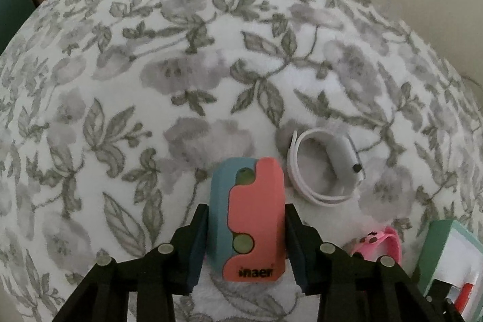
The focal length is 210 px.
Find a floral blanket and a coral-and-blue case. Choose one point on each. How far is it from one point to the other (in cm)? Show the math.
Floral blanket: at (142, 75), depth ≈ 16.2 cm
Coral-and-blue case: at (250, 222), depth ≈ 10.1 cm
Difference in the image plane ≈ 14.1 cm
Depth difference = 16.2 - 10.1 = 6.1 cm
Straight-line distance = sqrt(difference in the image plane^2 + depth difference^2) = sqrt(14.1^2 + 6.1^2) = 15.4 cm
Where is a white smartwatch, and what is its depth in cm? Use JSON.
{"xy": [326, 164], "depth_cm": 15.1}
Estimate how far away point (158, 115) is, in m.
0.154
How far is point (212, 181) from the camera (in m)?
0.117
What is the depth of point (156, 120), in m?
0.153
